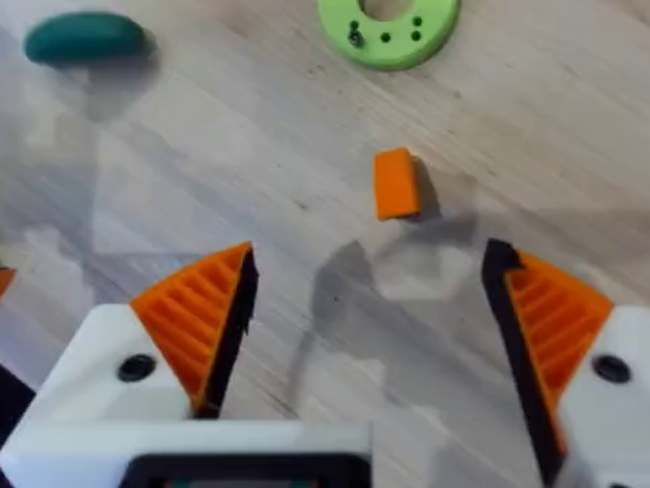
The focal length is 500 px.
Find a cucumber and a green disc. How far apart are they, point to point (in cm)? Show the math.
Cucumber: pixel (77, 38), depth ≈ 33.4 cm
Green disc: pixel (387, 45), depth ≈ 30.8 cm
Gap across the image ≈ 20.9 cm
Depth gap = 33.4 - 30.8 = 2.6 cm
Distance = √(gap across the image² + depth gap²) = √(20.9² + 2.6²) = 21.1 cm
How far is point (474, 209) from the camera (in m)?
0.322
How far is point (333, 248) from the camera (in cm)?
33.9
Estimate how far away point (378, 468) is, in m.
0.340
